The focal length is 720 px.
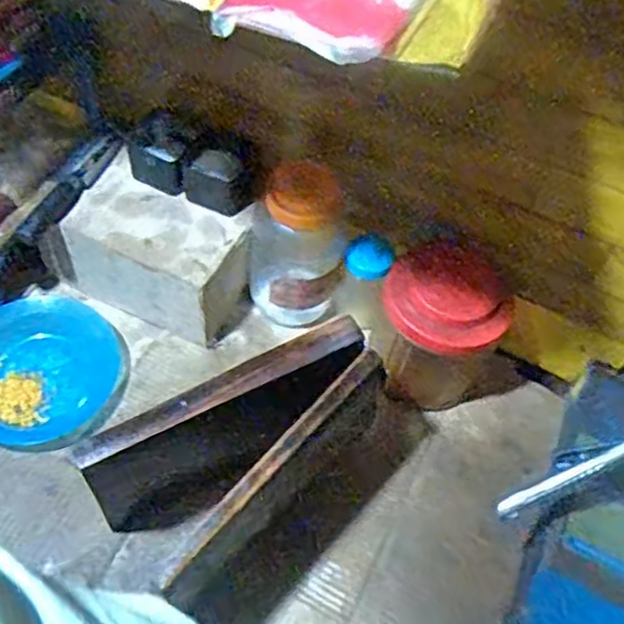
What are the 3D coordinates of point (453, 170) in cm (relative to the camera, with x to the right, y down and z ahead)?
(15.8, -15.9, 81.0)

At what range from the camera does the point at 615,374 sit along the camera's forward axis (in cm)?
92.4

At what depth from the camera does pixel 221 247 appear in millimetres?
865

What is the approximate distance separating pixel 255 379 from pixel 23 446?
35.2cm

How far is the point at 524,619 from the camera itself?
734 millimetres

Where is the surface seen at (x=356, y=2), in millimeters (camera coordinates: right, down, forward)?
(27, -190, 434)

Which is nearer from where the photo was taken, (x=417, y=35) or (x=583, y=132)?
(x=417, y=35)

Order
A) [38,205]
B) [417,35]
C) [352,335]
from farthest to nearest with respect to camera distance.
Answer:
[38,205] > [352,335] > [417,35]

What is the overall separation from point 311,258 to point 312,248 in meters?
0.017

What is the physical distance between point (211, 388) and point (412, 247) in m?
0.343

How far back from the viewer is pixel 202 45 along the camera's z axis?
836 mm

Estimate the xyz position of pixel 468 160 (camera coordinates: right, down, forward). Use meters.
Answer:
(0.172, -0.167, 0.796)

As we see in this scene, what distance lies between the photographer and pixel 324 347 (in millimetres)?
691

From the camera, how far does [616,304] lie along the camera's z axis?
837 millimetres

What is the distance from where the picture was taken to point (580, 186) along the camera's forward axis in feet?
2.498

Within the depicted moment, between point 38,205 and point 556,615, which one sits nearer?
point 556,615

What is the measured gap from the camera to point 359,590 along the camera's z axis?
795 millimetres

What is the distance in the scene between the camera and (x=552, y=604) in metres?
0.741

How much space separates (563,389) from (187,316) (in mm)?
505

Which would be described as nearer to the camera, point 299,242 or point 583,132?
point 583,132

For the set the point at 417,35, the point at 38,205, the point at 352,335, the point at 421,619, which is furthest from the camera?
the point at 38,205

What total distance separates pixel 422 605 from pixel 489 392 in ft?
0.926

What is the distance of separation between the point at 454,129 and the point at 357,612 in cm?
52.9
